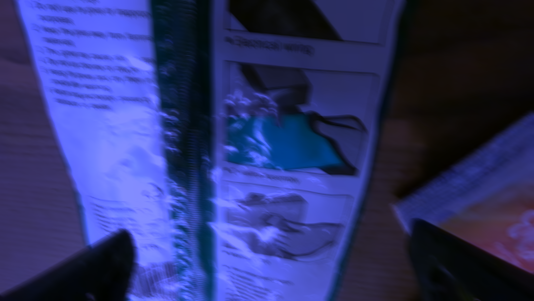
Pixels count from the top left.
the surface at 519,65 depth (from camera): 9.6 cm
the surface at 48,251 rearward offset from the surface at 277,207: 5.1 cm
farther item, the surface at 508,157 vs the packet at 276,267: The packet at 276,267
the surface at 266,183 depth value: 10.8 cm
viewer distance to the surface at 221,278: 13.6 cm
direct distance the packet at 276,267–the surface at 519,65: 12.6 cm
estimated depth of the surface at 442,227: 10.1 cm
